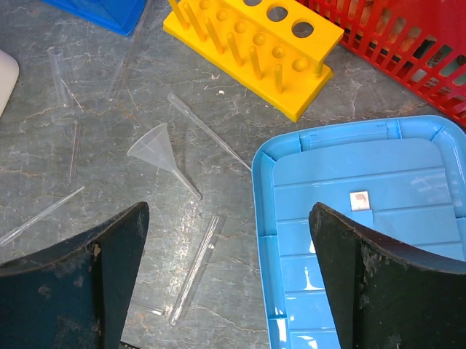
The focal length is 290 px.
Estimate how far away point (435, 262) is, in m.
0.073
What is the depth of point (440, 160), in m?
0.316
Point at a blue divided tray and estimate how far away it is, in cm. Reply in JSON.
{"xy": [408, 160], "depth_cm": 32.2}
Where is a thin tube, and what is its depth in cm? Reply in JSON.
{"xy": [173, 99], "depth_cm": 39.1}
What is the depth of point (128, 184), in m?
0.393
